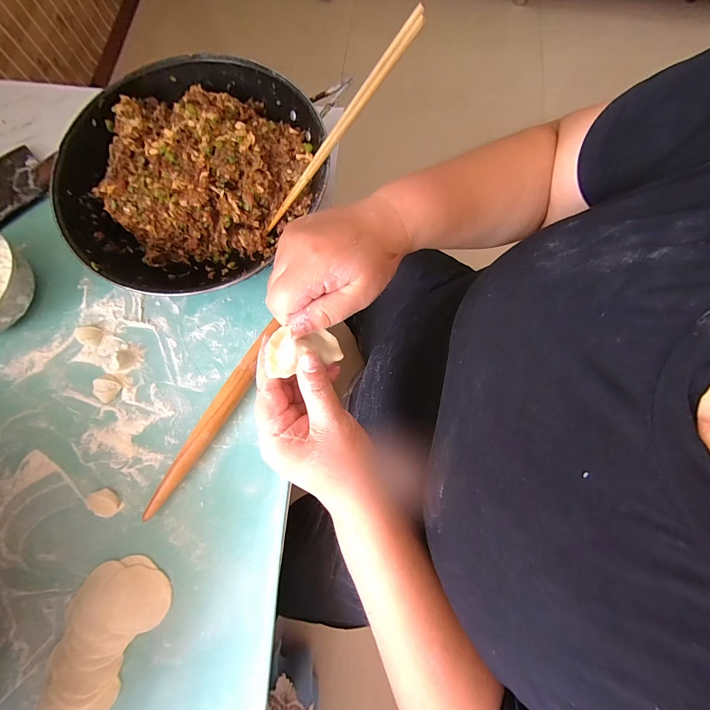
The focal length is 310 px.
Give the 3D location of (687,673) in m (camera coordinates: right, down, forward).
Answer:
(0.111, 0.107, 0.106)

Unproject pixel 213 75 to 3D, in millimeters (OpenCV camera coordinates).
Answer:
(-182, -360, 406)

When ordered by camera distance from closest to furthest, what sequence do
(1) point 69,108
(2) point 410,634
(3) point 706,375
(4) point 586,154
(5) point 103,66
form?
(3) point 706,375
(2) point 410,634
(4) point 586,154
(1) point 69,108
(5) point 103,66

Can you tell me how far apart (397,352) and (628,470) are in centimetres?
21.7

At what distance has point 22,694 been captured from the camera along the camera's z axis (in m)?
0.319

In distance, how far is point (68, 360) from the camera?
0.398m

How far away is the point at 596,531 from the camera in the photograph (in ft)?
0.437

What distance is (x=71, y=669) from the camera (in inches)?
12.22

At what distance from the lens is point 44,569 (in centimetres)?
34.4

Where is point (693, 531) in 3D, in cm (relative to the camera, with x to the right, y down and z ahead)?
(12.5, 6.5, 11.6)

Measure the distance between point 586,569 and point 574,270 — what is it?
0.475ft

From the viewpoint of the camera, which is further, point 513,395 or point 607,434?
point 513,395

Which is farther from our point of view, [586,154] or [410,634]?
[586,154]

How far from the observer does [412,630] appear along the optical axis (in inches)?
7.85

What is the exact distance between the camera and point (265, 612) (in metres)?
0.344

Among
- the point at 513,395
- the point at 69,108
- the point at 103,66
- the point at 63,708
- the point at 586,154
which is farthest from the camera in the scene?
the point at 103,66

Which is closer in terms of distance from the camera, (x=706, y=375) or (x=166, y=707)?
(x=706, y=375)

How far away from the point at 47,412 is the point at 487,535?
1.624ft

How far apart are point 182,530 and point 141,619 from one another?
86 millimetres

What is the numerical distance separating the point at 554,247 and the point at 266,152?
14.24 inches

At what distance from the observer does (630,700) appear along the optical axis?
0.374 ft

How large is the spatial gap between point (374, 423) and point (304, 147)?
351 millimetres

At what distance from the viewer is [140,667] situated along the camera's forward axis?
322 millimetres
